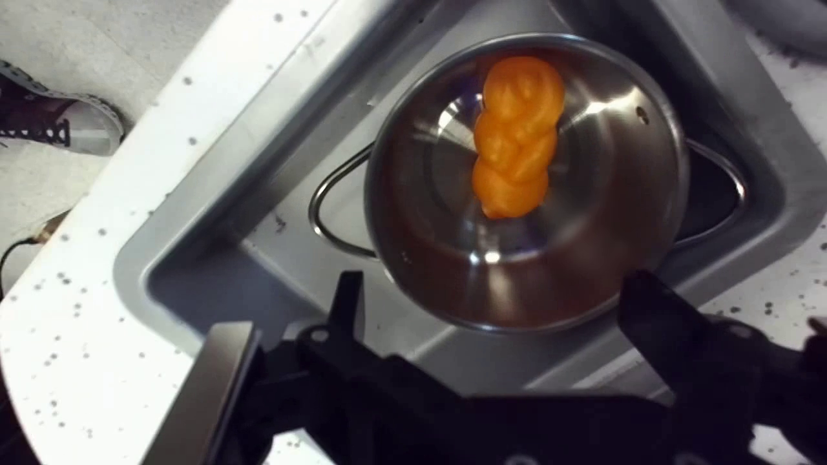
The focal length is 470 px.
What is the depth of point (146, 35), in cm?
72.3
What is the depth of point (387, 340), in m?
0.297
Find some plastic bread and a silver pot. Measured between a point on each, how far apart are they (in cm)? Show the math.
Plastic bread: pixel (517, 139), depth ≈ 18.2 cm
Silver pot: pixel (601, 213), depth ≈ 20.2 cm
Gap in the image plane ≈ 4.9 cm
Depth gap = 20.2 - 18.2 = 2.0 cm
Distance = √(gap in the image plane² + depth gap²) = √(4.9² + 2.0²) = 5.3 cm
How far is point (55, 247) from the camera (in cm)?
20.6
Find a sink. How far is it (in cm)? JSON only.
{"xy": [212, 277], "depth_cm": 25.0}
